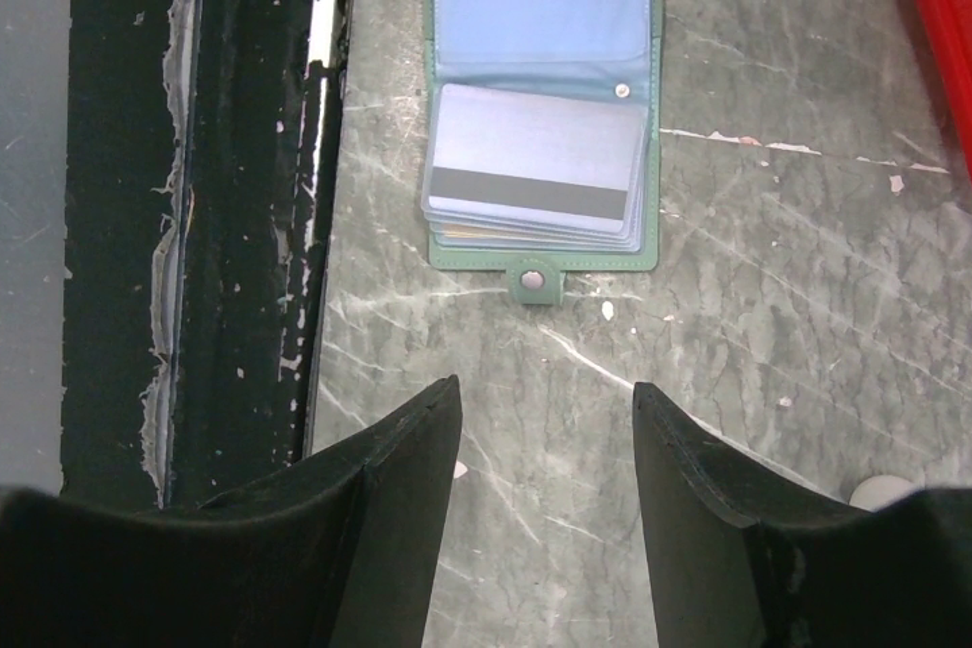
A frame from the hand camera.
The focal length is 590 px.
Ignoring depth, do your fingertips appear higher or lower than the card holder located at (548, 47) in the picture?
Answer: lower
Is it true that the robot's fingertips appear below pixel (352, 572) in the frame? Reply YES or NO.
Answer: NO
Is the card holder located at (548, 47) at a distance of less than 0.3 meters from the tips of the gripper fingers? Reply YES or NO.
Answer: YES
